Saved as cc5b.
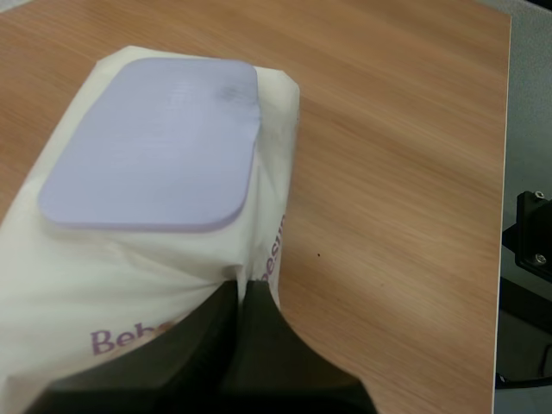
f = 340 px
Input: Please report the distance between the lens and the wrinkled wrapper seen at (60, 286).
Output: Roughly 0.107 metres from the viewpoint.
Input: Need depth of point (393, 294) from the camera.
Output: About 0.211 metres from the camera.
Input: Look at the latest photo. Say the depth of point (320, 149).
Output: 0.269 metres or so.
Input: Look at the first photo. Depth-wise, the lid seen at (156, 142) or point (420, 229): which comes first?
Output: The lid seen at (156, 142) is nearer.
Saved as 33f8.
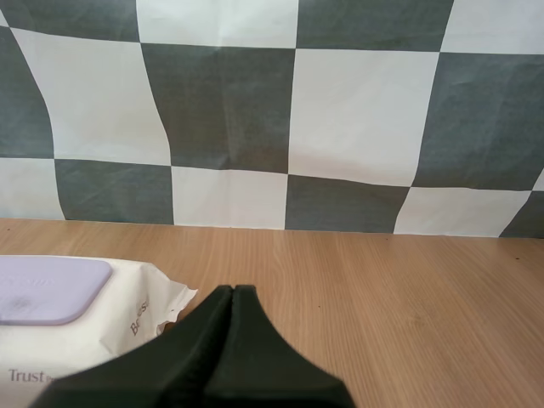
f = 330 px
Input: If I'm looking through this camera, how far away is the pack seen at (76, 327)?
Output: About 0.207 metres.
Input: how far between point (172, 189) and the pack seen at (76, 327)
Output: Straight line: 0.262 metres.
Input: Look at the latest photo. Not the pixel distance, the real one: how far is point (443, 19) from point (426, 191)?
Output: Best guess: 0.197 metres.
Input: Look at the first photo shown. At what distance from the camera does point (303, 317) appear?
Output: Point (303, 317) sits about 0.191 metres away.
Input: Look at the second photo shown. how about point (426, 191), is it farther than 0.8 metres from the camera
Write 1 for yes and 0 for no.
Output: 0
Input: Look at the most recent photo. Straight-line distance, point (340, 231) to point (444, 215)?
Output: It's about 0.143 metres.
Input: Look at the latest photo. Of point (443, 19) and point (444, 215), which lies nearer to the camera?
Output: It looks like point (443, 19) is nearer.
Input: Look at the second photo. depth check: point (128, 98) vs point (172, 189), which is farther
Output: Point (172, 189), by depth.
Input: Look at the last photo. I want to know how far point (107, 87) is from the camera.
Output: 0.374 metres.
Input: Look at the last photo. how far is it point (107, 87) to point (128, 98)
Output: They're about 0.025 metres apart.
